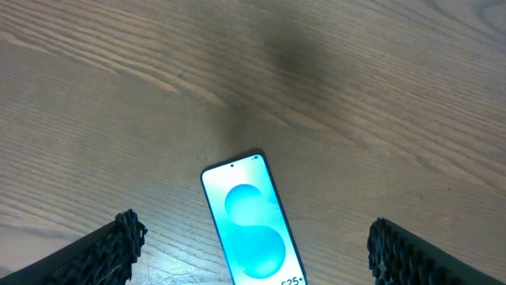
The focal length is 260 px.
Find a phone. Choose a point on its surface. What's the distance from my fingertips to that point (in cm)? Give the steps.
Where the fingertips would meet: pixel (252, 233), depth: about 9.5 cm
Phone: pixel (261, 252), depth: about 27.5 cm
Forward = object depth - fingertip depth = 27.5 - 9.5 = 18.0 cm
Right of the fingertips: about 0.8 cm
Down from the fingertips: about 8.4 cm
Distance = sqrt(forward^2 + right^2 + down^2) = sqrt(18.0^2 + 0.8^2 + 8.4^2) = 19.9 cm
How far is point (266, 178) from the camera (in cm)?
28.7
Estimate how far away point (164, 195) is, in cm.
28.5
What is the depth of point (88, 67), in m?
0.301
